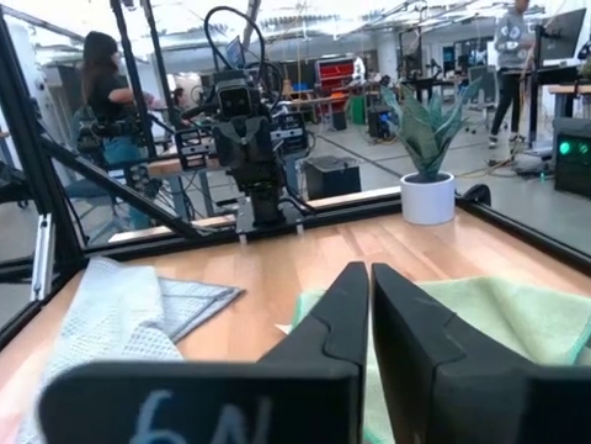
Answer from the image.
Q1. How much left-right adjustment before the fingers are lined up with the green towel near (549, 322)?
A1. 19.7cm right

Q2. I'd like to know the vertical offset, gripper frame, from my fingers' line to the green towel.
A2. 16.2cm down

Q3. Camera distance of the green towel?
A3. 37.0cm

